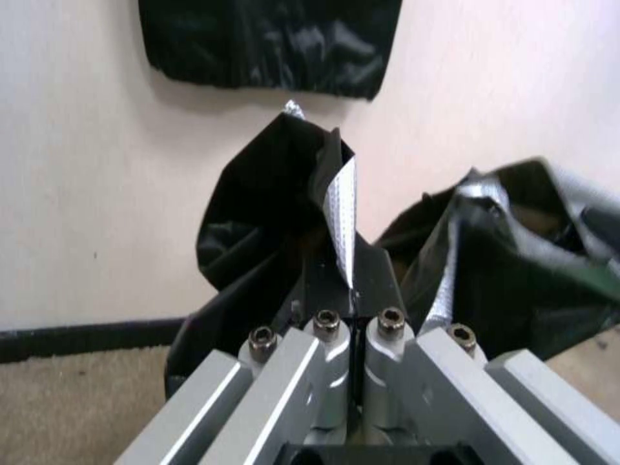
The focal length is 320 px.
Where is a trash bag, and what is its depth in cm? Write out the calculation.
Position in the image: (328, 47)
Opposite edges: (145, 49), (390, 49)
Apparent span = 390 - 145 = 245 px
Actual span ≈ 29.9 cm
Distance from the camera = focal length × actual span / apparent span = 320 × 29.9 / 245 = 39.1 cm
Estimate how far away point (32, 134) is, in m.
0.376
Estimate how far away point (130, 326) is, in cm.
56.3
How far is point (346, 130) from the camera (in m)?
0.508
